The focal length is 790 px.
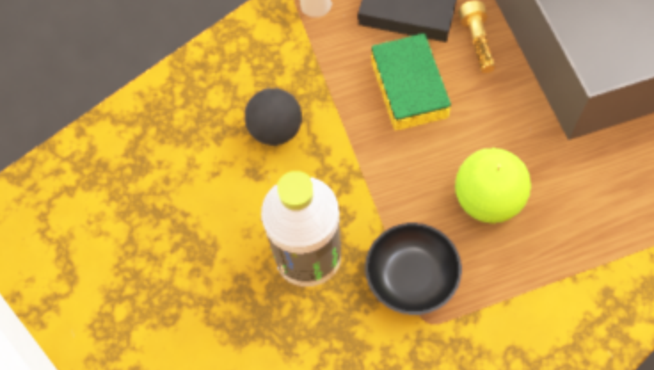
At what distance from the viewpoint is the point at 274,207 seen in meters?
0.672

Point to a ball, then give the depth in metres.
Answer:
[272, 116], 0.796 metres

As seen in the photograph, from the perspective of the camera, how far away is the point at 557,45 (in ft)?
2.578

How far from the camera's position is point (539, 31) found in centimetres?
81.8

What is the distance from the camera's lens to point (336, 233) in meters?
0.710

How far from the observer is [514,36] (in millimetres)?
890

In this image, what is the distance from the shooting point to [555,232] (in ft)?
2.583

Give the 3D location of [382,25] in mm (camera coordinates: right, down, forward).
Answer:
(65, -181, 894)

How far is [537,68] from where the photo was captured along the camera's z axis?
33.57 inches

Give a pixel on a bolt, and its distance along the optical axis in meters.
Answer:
(475, 24), 0.873 meters

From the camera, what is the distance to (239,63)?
0.893 metres
